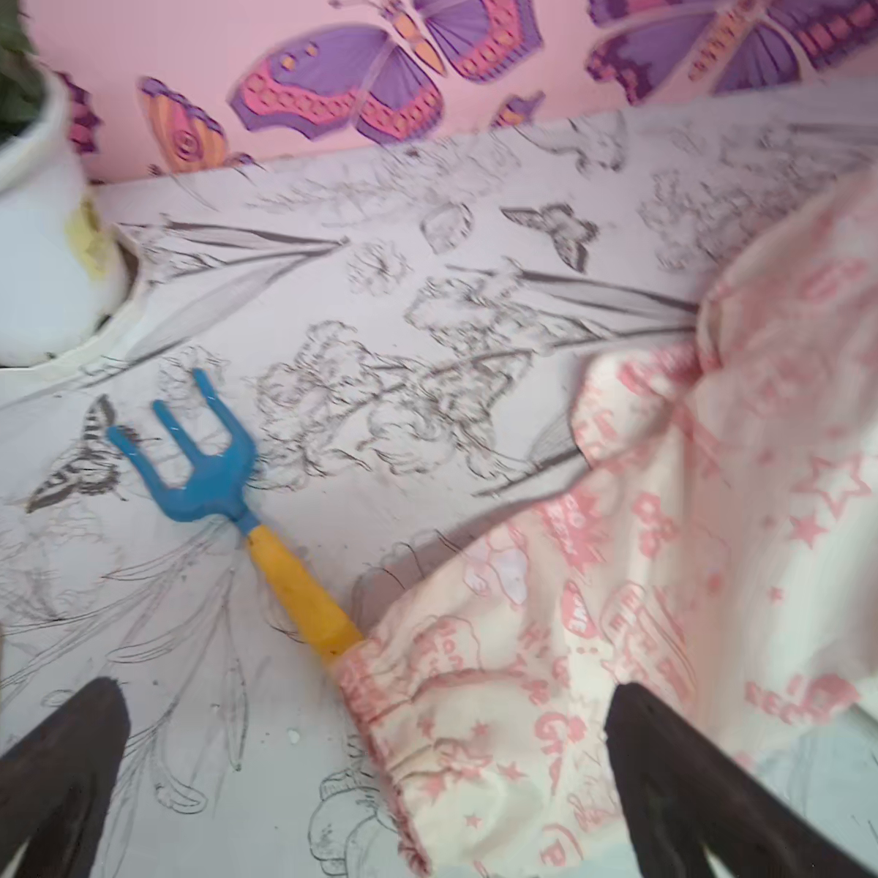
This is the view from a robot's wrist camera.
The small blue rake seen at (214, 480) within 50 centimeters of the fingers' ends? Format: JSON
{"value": true}
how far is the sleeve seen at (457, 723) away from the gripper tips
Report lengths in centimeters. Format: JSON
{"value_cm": 14.4}
